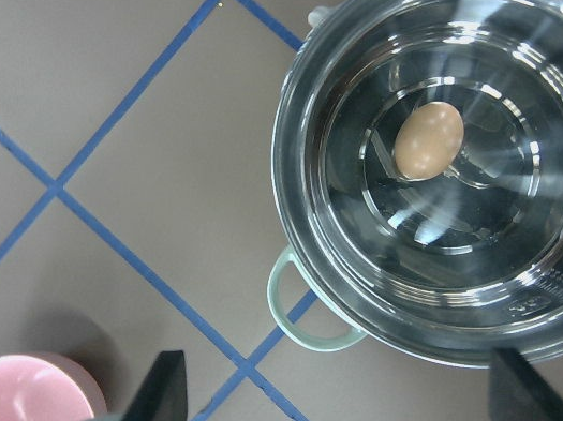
The tan egg at x=429, y=138 has a width of 43 mm.
Looking through the camera, the small pink bowl at x=19, y=395 is about 439 mm away.
